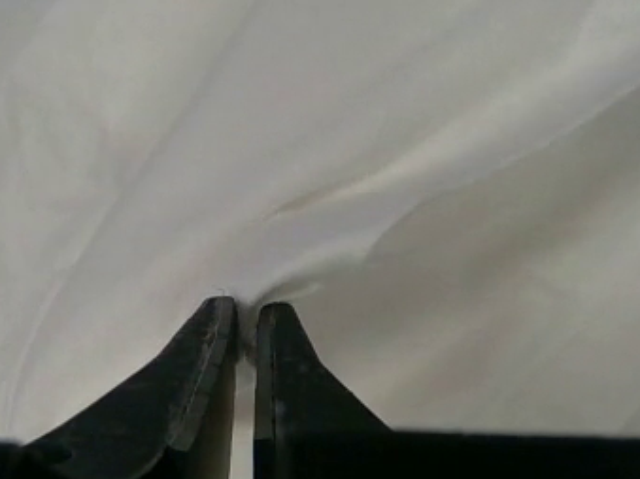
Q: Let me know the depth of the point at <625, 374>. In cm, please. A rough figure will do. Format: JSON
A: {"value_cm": 21}
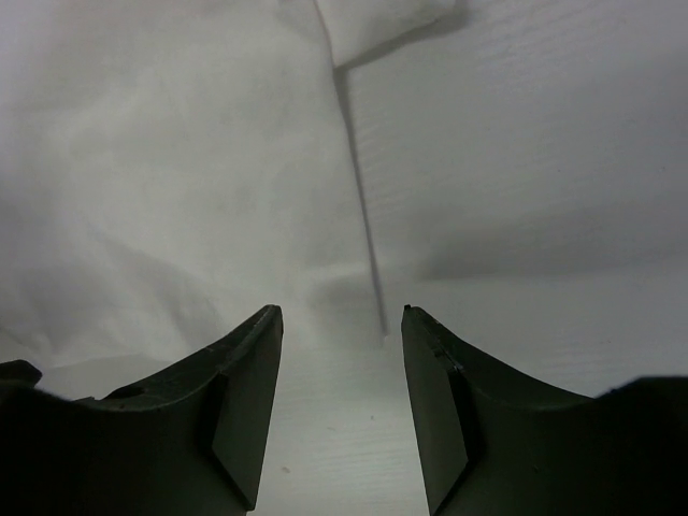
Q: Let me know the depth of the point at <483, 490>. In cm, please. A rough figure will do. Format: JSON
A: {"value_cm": 7}
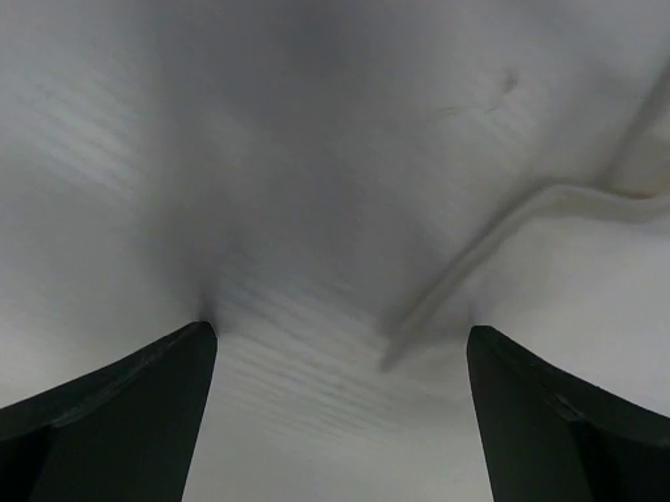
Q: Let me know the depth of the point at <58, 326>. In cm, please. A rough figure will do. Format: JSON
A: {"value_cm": 15}
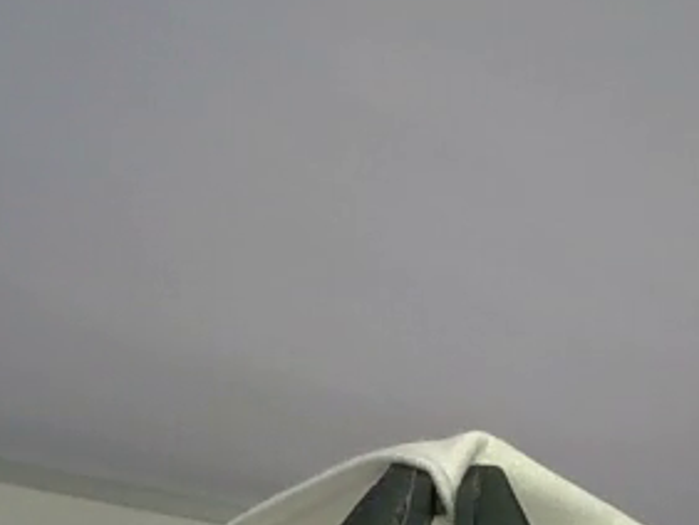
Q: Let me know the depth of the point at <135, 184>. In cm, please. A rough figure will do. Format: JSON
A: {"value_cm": 63}
